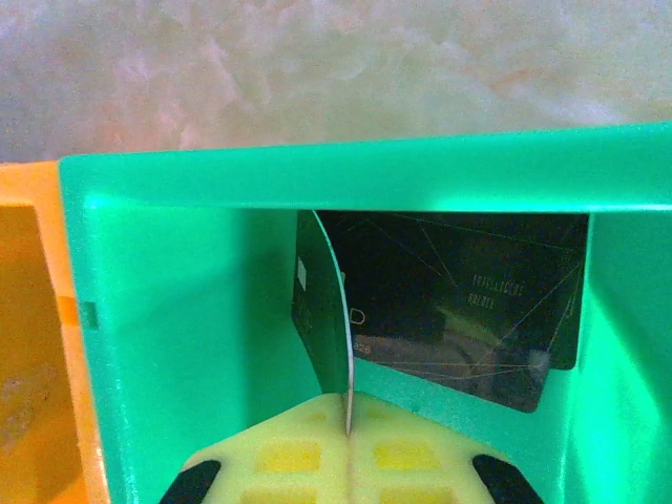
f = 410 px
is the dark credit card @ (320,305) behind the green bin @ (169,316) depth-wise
Yes
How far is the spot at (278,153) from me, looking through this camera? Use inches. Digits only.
2.5
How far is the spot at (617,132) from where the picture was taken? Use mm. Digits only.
47
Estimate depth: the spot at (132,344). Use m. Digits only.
0.095
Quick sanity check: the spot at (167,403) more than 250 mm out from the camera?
No
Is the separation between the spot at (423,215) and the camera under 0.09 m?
No
